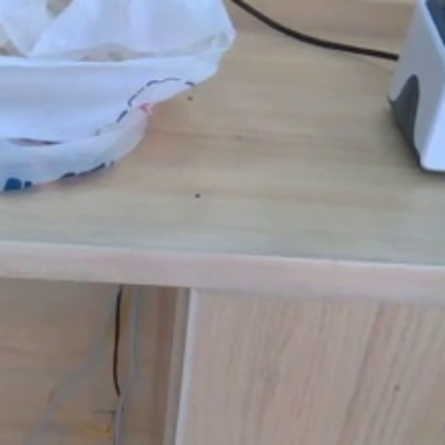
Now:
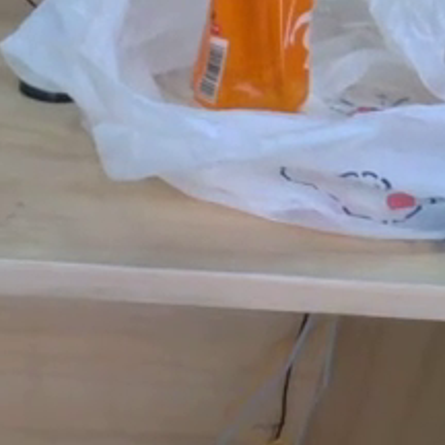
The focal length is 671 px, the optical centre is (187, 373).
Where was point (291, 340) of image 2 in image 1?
[115, 323]
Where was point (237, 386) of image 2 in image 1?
[66, 371]
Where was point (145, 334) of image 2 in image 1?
out of view
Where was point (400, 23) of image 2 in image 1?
out of view
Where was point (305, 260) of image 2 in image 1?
out of view
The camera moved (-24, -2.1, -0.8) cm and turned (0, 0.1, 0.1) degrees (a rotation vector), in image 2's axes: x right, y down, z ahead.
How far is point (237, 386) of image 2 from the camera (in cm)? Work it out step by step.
In image 1: (66, 371)
Lens distortion: small
Corrected for the turn = (66, 371) rotated by (0, -0.1, -0.1) degrees = (65, 371)
Disparity in x = 65 − 237 = -172 px
Pixels from centre = 65 − 187 = -122 px
Depth = (focal length × move right − pixels from centre × move ahead) / disparity = (671 × (-24) − (-122) × (-0.8)) / (-172) = (-16104 − 97.6) / (-172) = -16201.6 / (-172) = 94.2 cm
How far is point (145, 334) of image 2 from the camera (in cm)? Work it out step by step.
In image 1: out of view, so can't triangulate
Depth ≈ 88.9 cm
